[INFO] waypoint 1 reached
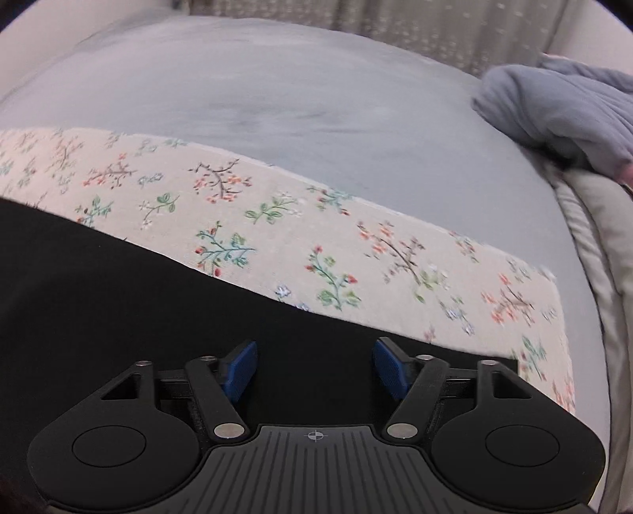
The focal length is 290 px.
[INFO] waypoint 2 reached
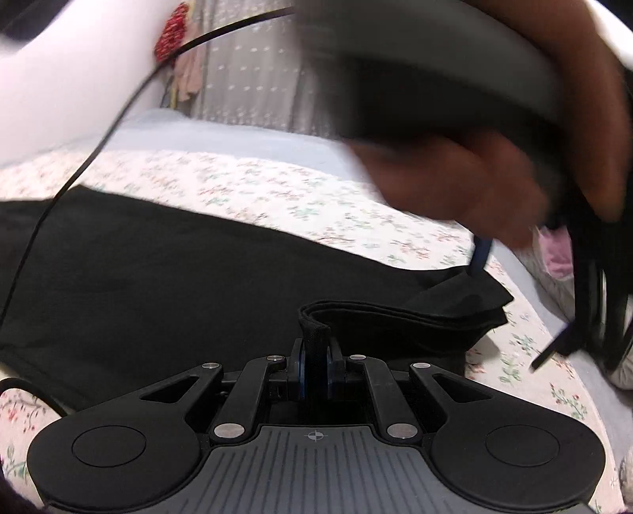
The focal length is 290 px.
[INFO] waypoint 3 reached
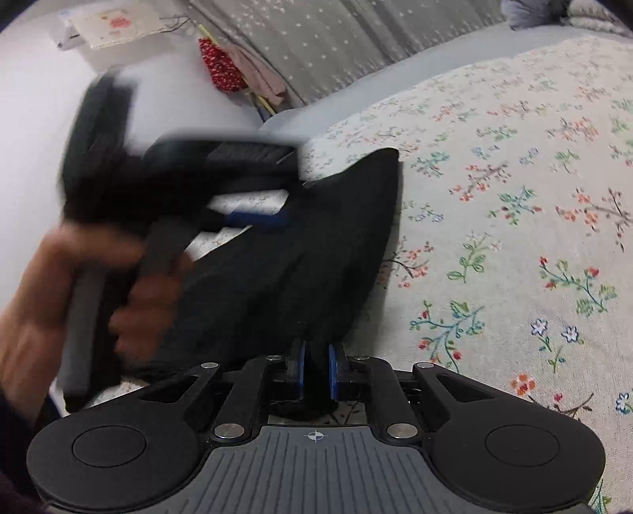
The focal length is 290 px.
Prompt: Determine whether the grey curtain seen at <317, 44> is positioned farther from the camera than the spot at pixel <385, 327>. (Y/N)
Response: Y

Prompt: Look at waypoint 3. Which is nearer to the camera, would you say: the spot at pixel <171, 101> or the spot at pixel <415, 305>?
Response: spot at pixel <415, 305>

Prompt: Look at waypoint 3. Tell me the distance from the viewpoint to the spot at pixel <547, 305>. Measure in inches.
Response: 4.9

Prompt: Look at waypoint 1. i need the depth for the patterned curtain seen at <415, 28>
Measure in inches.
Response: 46.6

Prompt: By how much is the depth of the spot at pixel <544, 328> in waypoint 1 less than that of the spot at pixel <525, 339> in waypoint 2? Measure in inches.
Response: 1.6

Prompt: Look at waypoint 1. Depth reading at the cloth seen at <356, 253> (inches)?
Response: 7.9

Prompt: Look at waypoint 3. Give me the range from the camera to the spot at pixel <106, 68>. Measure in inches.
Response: 47.2

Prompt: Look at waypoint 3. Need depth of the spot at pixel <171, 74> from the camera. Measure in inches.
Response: 64.0

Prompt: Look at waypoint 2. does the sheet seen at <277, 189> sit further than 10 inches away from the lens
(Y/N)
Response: Y

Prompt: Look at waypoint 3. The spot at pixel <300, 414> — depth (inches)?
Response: 5.2

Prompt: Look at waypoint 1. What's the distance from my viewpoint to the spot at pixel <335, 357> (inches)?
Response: 6.1

